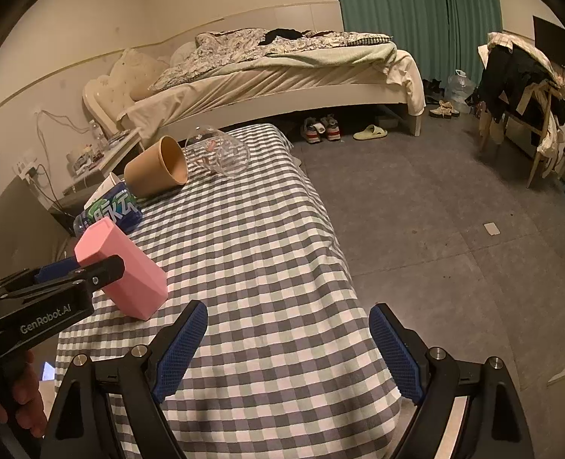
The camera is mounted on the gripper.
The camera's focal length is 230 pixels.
What's the z-distance of point [110, 215] from the camera? Answer in centimeters.
approximately 27.3 cm
Is point [140, 319] more distant from the camera than 9 cm?
yes
Going by depth from the camera, is point [289, 344] the nearer one relative to point [314, 95]?
yes
